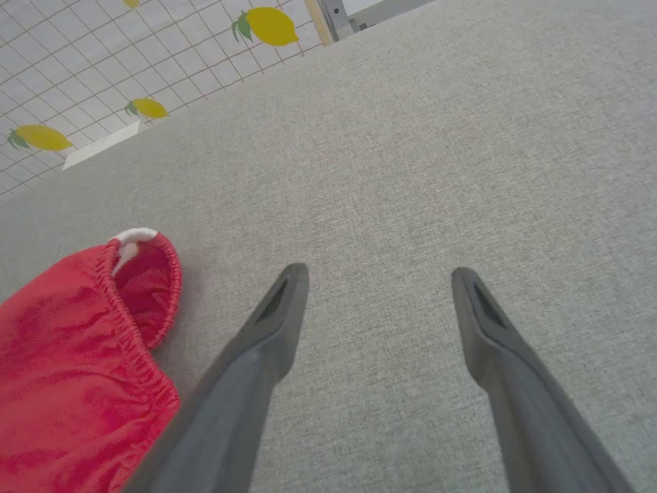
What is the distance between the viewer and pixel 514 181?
18.1cm

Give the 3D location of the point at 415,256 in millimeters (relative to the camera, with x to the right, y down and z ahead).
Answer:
(44, 5, 179)

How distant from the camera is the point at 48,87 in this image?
2.563 feet

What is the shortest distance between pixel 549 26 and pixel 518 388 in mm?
276

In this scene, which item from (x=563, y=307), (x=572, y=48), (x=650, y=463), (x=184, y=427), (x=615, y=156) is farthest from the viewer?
(x=572, y=48)

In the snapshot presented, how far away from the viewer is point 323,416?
15.9 centimetres

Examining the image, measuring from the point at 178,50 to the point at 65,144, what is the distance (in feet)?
1.236

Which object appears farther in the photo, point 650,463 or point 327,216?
point 327,216

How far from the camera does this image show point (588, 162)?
172 mm

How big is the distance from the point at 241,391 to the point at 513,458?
5.1 centimetres

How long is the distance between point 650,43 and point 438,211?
0.593 feet

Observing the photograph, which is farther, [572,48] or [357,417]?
[572,48]

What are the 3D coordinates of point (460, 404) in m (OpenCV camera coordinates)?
(0.053, 0.064, 0.142)

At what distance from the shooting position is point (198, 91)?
2.711ft

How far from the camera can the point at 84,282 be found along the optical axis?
19.5 cm

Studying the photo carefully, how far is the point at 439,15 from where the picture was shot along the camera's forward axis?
0.286 meters

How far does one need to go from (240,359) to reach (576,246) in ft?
0.504

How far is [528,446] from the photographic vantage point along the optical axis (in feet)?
0.191

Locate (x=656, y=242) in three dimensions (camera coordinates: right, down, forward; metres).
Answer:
(0.144, -0.002, 0.143)

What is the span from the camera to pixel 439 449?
0.138 m

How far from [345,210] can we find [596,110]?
0.499 feet

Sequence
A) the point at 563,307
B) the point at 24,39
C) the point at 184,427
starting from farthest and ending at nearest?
the point at 24,39
the point at 563,307
the point at 184,427
